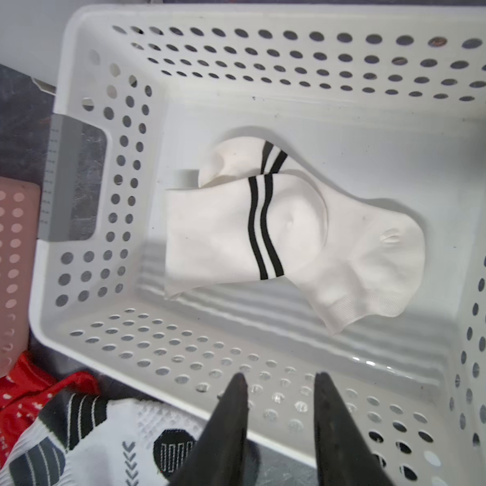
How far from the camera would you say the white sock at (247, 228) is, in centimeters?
approximately 21.4cm
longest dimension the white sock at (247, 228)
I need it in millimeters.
approximately 131mm
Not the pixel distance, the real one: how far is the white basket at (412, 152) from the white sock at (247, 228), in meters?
approximately 0.129m
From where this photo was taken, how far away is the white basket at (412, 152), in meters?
approximately 0.190m
